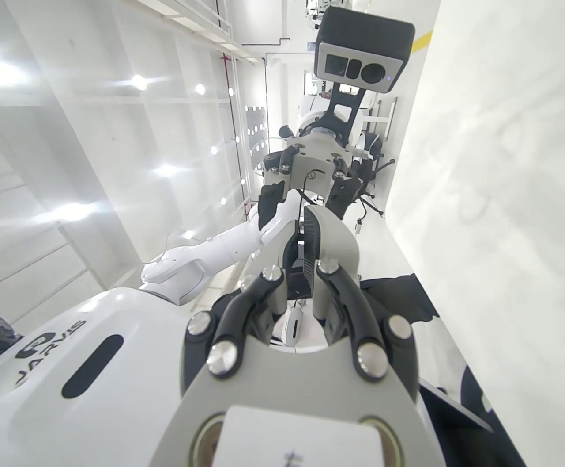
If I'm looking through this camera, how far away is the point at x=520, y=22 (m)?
~0.210 m
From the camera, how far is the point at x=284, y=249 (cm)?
~10.1 cm
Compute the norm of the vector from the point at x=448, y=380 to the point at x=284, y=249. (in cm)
~159.4 cm
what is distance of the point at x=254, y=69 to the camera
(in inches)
~217.4 in
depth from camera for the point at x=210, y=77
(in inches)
~195.2 in
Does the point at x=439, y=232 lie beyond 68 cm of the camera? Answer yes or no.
no
